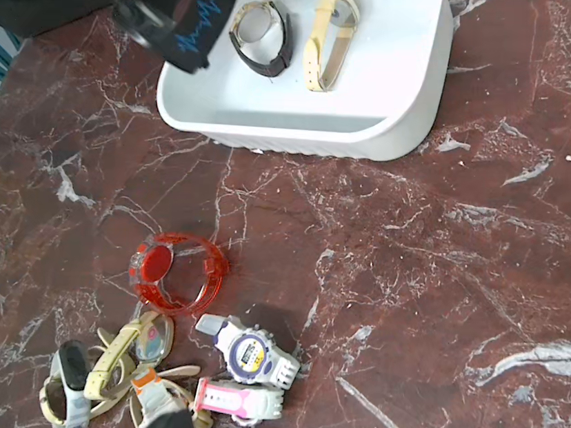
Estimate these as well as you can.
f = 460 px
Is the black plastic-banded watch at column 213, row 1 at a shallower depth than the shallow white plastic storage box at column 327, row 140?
yes
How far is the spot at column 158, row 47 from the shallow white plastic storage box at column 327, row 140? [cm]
11
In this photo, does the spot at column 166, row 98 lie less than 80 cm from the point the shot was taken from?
yes
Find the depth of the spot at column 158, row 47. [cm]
24
